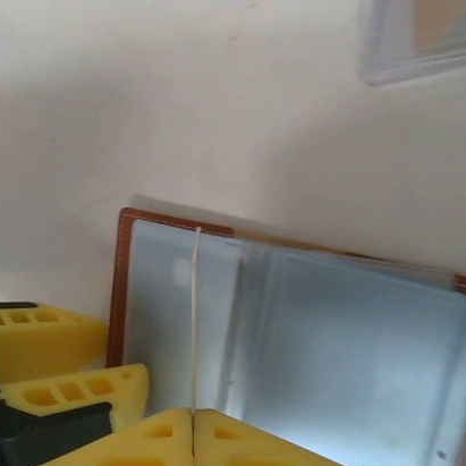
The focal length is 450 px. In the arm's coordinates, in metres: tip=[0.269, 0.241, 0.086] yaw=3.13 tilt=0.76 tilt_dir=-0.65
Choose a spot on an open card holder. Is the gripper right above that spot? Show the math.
Open card holder: at (339, 340)
Spot straight below the gripper: (319, 367)
Offset right in the image ≈ 0.007 m
Offset up in the image ≈ 0.010 m
Image right, in the arm's axes = (cos(yaw), sin(yaw)) = (cos(3.13), sin(3.13)) = (-1.000, 0.012)
Image up, in the arm's axes = (-sin(yaw), cos(yaw)) = (-0.012, -1.000)
Move = offset right × image right + offset up × image up = 0.007 × (-1.000, 0.012) + 0.010 × (-0.012, -1.000) = (-0.007, -0.010) m
Target = tip + move = (0.269, 0.241) + (-0.007, -0.010) = (0.262, 0.231) m
Distance to move = √((-0.007)² + (-0.010)²) = 0.012 m
Lined up (within 0.02 m)? 0.012 < 0.02, so yes
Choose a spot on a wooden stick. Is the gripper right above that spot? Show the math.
Wooden stick: at (194, 318)
Spot straight below the gripper: (319, 367)
Offset right in the image ≈ -0.050 m
Offset up in the image ≈ 0.012 m
Image right, in the arm's axes = (cos(yaw), sin(yaw)) = (cos(3.13), sin(3.13)) = (-1.000, 0.012)
Image up, in the arm's axes = (-sin(yaw), cos(yaw)) = (-0.012, -1.000)
Move = offset right × image right + offset up × image up = -0.050 × (-1.000, 0.012) + 0.012 × (-0.012, -1.000) = (0.050, -0.013) m
Target = tip + move = (0.269, 0.241) + (0.050, -0.013) = (0.319, 0.228) m
Distance to move = √(0.050² + (-0.013)²) = 0.052 m
Lined up (within 0.02 m)? 0.052 ≥ 0.02, so no
